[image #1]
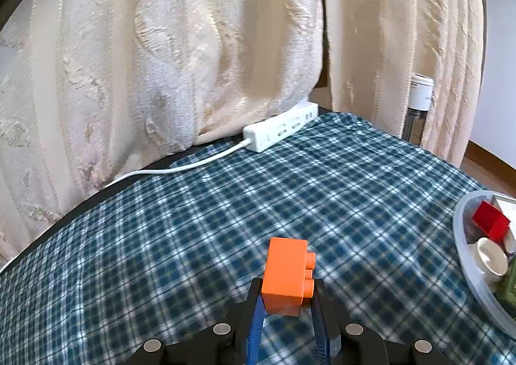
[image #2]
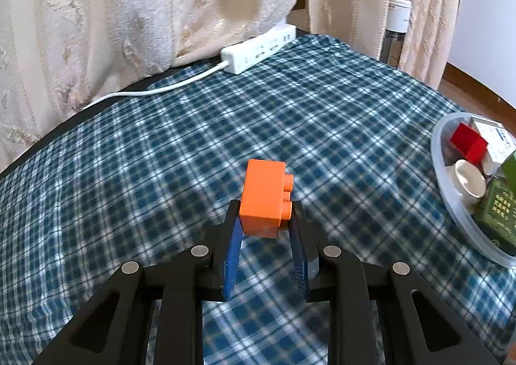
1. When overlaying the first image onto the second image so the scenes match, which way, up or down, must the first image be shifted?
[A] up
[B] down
A
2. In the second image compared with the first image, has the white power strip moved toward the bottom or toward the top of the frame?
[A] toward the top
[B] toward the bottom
A
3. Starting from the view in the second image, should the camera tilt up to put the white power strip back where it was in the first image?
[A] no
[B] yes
B
